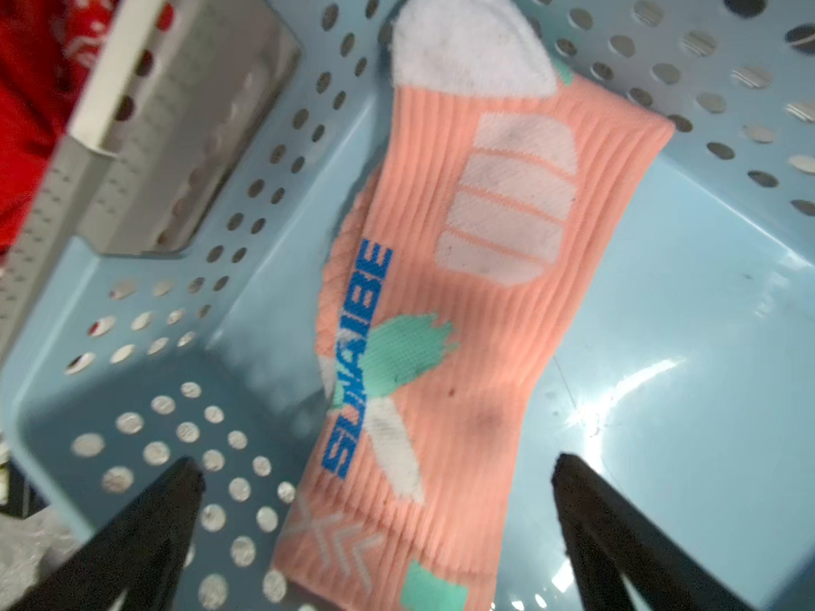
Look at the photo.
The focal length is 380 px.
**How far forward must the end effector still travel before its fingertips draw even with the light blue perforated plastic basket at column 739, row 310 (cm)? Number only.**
5.9

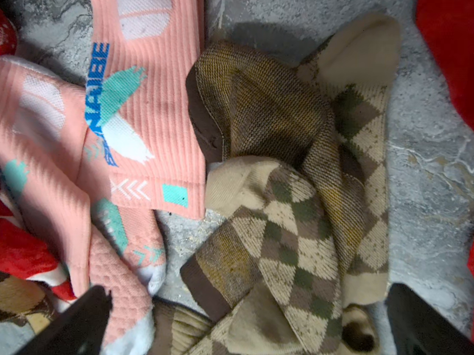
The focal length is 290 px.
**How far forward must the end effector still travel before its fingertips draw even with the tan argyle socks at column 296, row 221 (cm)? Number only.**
5.9

